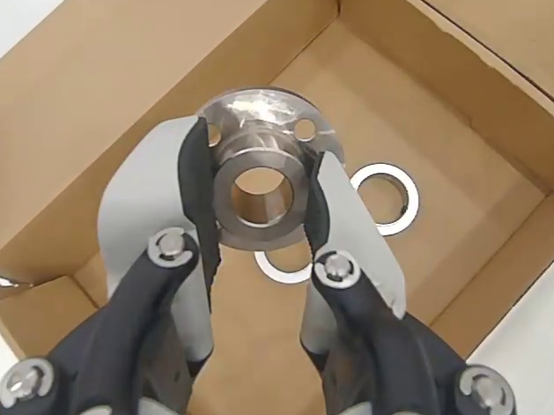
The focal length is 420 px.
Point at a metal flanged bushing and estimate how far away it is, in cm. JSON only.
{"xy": [269, 137], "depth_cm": 12.6}
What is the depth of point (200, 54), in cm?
27.5
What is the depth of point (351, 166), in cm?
30.7
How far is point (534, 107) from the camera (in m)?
0.241
